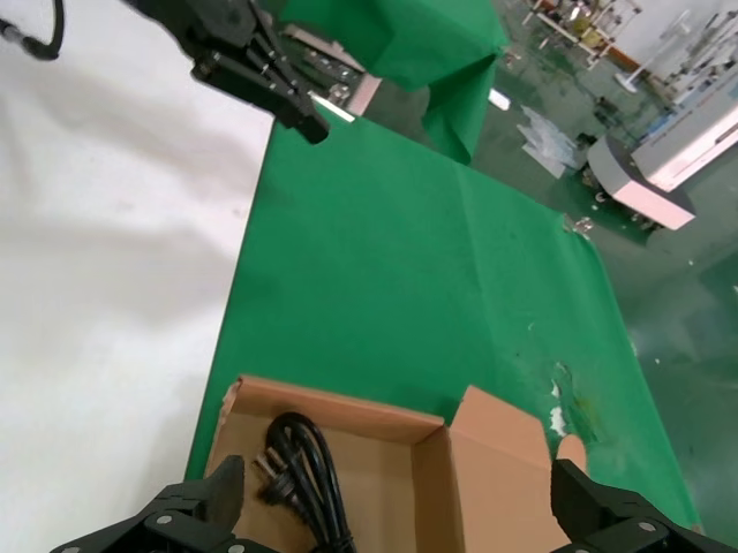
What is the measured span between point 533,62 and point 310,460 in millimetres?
4810

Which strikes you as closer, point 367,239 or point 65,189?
point 65,189

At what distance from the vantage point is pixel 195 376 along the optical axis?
1.141 feet

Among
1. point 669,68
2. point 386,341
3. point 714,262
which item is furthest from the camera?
point 669,68

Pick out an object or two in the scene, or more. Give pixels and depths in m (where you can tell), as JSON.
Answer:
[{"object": "box floor", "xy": [386, 490], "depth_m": 0.375}, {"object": "cord", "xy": [306, 471]}]

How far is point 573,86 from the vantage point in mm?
4498

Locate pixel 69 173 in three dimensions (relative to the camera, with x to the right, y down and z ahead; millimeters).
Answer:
(-264, -93, 392)

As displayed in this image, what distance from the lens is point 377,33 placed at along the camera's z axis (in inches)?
49.61

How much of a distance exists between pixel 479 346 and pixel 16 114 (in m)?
0.513

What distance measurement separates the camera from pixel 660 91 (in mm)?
5099

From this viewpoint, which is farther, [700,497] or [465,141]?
[700,497]

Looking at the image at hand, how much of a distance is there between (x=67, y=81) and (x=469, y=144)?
47.07 inches

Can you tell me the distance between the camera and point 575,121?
12.765 ft

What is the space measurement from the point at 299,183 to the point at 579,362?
1.419 feet

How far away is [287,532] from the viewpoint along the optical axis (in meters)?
0.321

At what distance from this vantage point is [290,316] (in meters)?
0.426

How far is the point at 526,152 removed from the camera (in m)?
3.023

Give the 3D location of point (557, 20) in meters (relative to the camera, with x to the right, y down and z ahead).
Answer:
(2.042, -2.850, 4.905)
